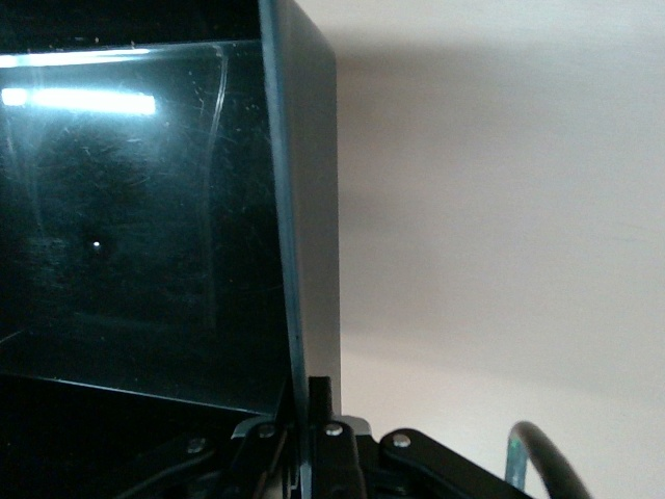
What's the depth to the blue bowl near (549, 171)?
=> No blue bowl in this image
The box wall near (302, 208) is how far from the camera?
=> 12.0 cm
Who's farther from the camera here, point (293, 304) or point (98, 145)?
=> Point (98, 145)
